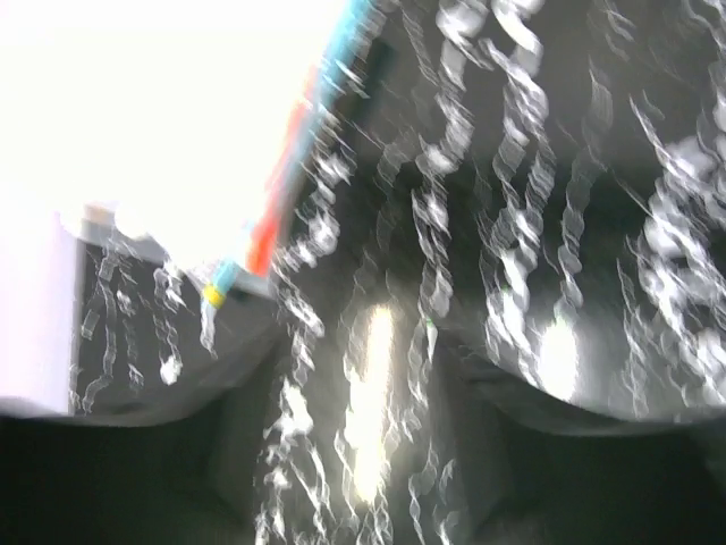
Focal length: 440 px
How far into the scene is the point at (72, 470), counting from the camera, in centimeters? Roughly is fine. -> 4
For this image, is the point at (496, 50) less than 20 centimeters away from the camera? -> no
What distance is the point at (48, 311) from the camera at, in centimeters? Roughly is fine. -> 43
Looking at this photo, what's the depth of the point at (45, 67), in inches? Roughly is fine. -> 15
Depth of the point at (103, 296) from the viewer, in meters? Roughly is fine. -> 0.42
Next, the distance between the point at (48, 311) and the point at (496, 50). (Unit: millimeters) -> 470
